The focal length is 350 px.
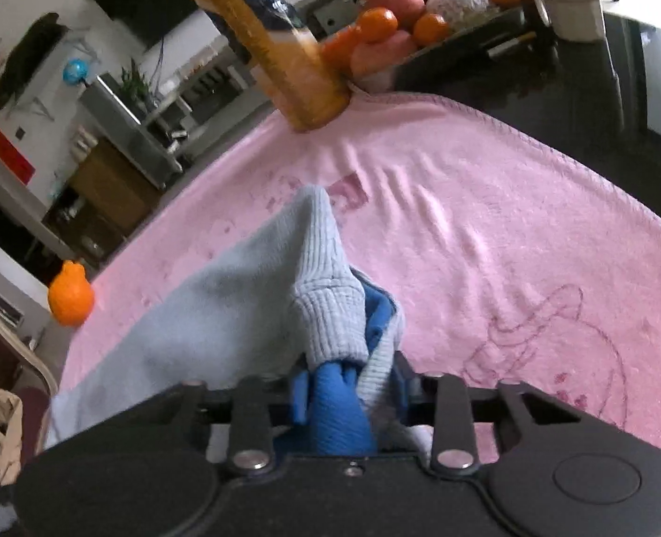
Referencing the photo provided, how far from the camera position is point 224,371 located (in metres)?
0.175

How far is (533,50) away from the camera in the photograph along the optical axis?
0.277 m

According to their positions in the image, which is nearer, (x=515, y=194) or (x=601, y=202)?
(x=601, y=202)

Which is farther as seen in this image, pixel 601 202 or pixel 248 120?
pixel 248 120

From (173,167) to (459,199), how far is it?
2316 millimetres

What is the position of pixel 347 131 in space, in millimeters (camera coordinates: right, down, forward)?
(16, -143, 346)

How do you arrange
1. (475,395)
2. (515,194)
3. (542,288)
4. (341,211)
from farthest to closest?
1. (341,211)
2. (515,194)
3. (542,288)
4. (475,395)

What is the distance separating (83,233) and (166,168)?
0.801 metres

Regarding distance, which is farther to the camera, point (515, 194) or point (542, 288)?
point (515, 194)

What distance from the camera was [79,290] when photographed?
1.666ft

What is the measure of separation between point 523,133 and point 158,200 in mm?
2381

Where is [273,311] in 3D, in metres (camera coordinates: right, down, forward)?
(-0.030, 0.022, 0.179)

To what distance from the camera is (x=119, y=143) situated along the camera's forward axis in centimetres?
190.0

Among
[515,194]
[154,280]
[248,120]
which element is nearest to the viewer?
[515,194]

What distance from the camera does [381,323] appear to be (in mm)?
142

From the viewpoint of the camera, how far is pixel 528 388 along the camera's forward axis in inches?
3.11

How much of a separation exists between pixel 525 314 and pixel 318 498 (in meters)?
0.134

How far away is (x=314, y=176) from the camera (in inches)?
12.77

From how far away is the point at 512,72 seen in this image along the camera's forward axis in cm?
26.9

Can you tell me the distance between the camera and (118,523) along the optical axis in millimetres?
35

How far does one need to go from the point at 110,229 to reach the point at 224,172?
2.146 m

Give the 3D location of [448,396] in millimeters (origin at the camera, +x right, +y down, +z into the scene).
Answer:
(29, 32, 79)

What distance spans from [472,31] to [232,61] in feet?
6.519
